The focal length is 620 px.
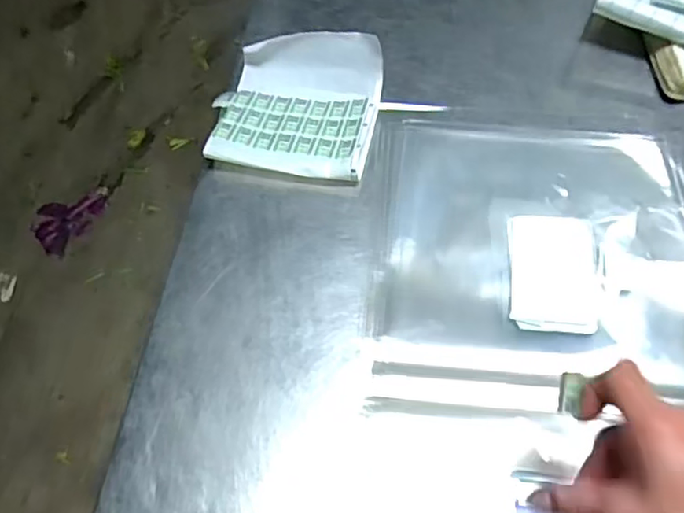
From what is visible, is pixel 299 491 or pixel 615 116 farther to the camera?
pixel 615 116

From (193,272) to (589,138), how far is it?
0.385 meters

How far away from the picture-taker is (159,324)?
1.688ft

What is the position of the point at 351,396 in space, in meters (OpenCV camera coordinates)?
(0.007, 0.106, 0.467)

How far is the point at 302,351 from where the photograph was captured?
492mm

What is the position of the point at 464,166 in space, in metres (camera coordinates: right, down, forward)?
(0.113, -0.083, 0.572)

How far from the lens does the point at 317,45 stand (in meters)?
0.629

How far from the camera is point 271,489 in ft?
1.442

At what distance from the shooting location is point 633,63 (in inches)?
24.95

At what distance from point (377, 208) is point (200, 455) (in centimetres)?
25.3

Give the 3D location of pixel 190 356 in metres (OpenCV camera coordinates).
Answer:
(-0.122, 0.080, 0.496)

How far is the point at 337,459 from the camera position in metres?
0.446

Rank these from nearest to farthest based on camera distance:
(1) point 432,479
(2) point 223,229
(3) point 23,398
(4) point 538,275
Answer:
(1) point 432,479 → (4) point 538,275 → (2) point 223,229 → (3) point 23,398

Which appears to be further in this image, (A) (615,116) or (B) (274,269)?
(A) (615,116)

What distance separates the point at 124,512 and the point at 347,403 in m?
0.176

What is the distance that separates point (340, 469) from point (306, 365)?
0.084 meters

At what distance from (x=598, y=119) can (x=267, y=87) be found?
33.4cm

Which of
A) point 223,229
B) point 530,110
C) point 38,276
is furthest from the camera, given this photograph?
point 38,276

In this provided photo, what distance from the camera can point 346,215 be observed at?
0.554m

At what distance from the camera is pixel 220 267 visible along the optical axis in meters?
0.540

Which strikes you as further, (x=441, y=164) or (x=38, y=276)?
(x=38, y=276)

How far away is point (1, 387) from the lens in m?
1.309

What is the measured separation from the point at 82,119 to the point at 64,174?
18.9cm
